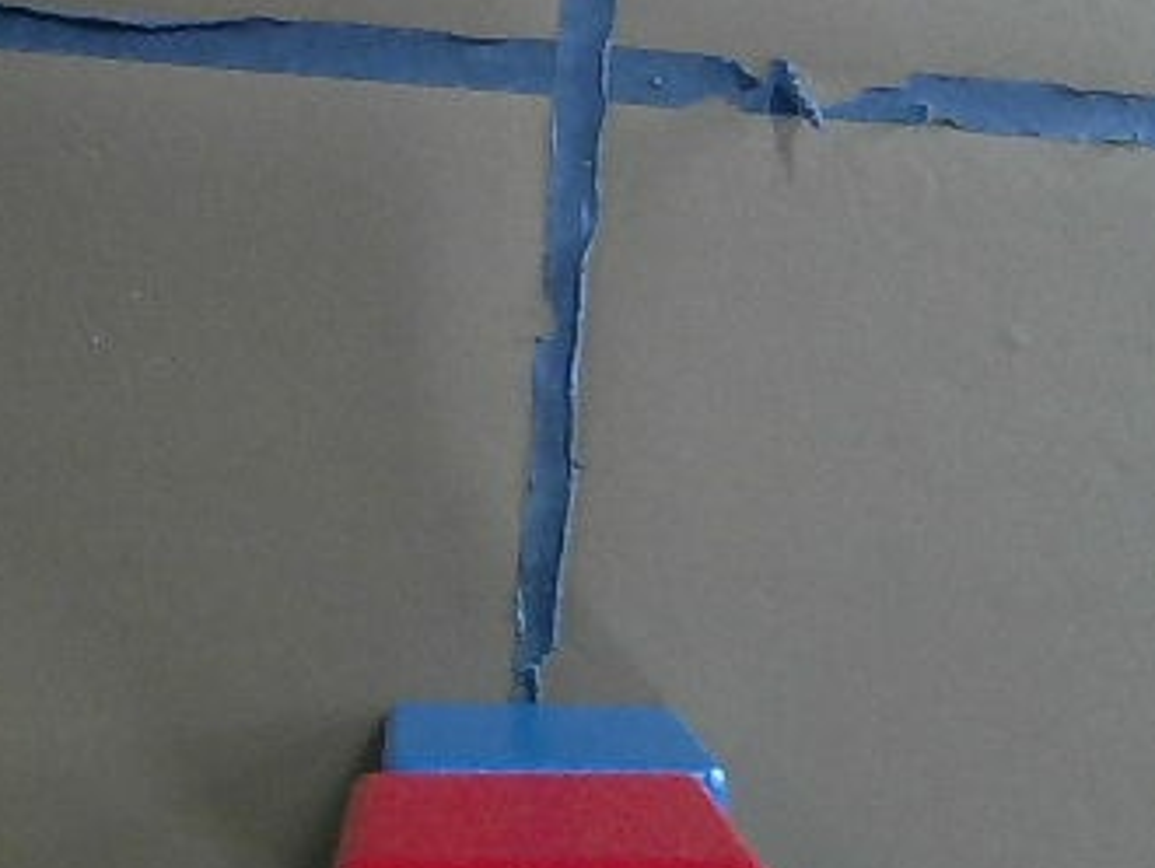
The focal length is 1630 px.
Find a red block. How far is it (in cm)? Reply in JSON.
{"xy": [435, 845], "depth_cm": 19.9}
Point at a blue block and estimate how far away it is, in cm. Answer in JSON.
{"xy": [428, 733], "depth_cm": 25.6}
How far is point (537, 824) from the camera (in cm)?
20.9
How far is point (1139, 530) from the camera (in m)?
0.289
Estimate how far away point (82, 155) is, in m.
0.282
